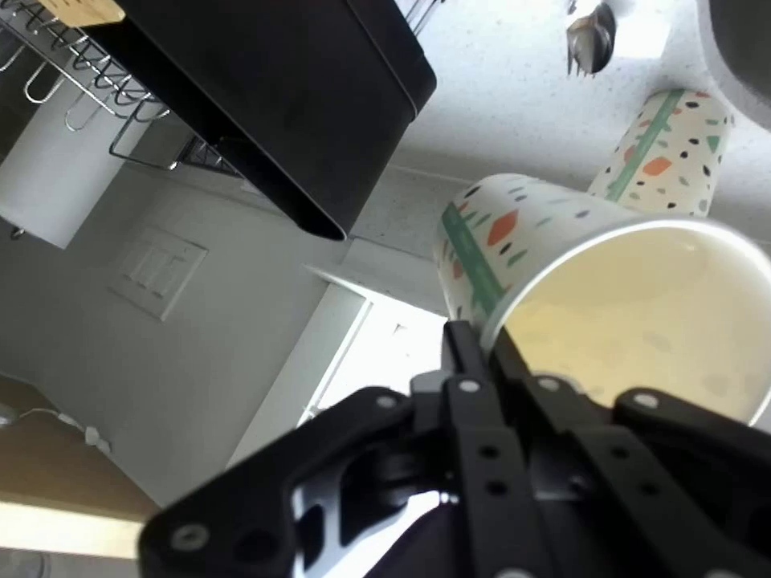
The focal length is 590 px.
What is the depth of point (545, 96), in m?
0.466
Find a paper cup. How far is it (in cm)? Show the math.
Position in the image: (658, 177)
Endpoints: (622, 138), (720, 165)
Span in the image = √((720 − 622)² + (165 − 138)²) = 102 px
Actual span ≈ 6.3 cm
Distance = focal length × actual span ÷ span in the image = 590 × 6.3 ÷ 102 = 36.4 cm
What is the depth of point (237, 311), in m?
0.743
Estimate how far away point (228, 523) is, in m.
0.086
